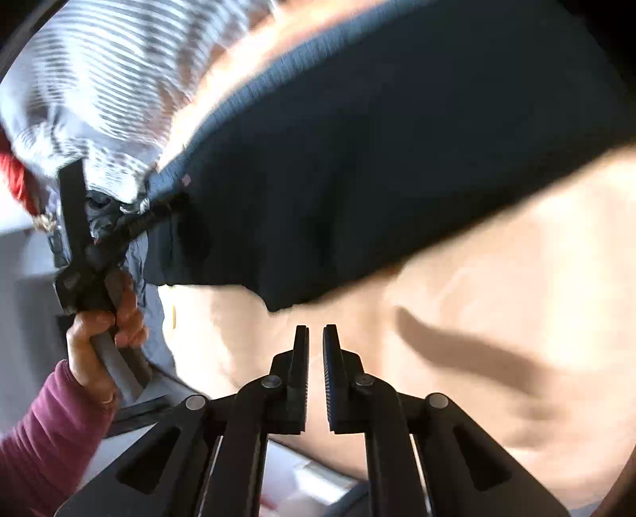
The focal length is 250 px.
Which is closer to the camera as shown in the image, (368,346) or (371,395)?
(371,395)

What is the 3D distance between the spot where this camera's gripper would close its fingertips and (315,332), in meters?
0.038

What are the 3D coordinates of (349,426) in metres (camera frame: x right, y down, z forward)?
(0.011, 0.048, 0.063)

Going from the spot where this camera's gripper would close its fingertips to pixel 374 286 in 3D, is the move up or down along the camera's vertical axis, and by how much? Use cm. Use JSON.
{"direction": "up", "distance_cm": 2.6}

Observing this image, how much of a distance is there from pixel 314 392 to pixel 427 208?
0.151 m

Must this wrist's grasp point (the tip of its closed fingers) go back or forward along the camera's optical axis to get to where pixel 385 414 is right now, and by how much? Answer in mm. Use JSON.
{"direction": "back", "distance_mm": 71}

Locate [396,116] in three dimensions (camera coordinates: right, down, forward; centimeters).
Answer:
(4.8, -8.8, 11.5)

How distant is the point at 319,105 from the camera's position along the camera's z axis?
14.7 cm

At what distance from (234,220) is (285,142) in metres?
0.084

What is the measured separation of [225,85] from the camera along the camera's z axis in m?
0.218

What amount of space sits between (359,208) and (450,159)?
2.40 inches

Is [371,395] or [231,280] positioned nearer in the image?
[371,395]

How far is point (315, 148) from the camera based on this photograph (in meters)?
0.153

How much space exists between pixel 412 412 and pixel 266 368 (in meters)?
0.161

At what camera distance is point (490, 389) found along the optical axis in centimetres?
9.7

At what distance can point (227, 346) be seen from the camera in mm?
237

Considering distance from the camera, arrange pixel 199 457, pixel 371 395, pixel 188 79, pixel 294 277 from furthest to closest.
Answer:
pixel 188 79 → pixel 294 277 → pixel 371 395 → pixel 199 457

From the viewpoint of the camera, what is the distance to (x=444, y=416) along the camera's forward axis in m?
0.054

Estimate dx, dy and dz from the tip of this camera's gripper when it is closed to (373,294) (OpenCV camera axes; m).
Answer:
(0.035, -0.021, 0.013)

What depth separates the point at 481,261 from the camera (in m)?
0.102

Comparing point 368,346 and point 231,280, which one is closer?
point 368,346

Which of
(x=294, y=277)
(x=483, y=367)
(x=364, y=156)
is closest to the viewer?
(x=483, y=367)

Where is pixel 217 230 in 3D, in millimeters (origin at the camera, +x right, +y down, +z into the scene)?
(-94, -37, 226)

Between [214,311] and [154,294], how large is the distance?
13.23 inches

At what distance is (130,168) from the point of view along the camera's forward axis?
37.6 centimetres

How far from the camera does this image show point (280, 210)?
0.585 ft

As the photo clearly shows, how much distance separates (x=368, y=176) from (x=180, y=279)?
269 millimetres
